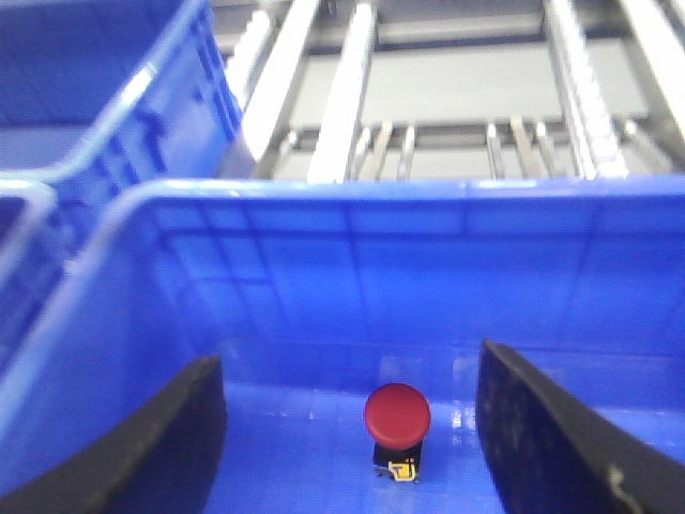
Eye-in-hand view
hey, in this photo is the blue crate at column 34, row 240 on the left or right side of the blue bin at column 329, row 293?
Answer:
left
So in this shot, is the blue crate at column 34, row 240 right or left of the red button at column 396, row 411?
Answer:
left
In the camera image, is the blue crate at column 34, row 240 up or down from the red button at column 396, row 411?
Answer:
up
To get to the red button at column 396, row 411, what vertical direction in the photo does the blue bin at column 329, row 293 need to move in?
Answer:
down
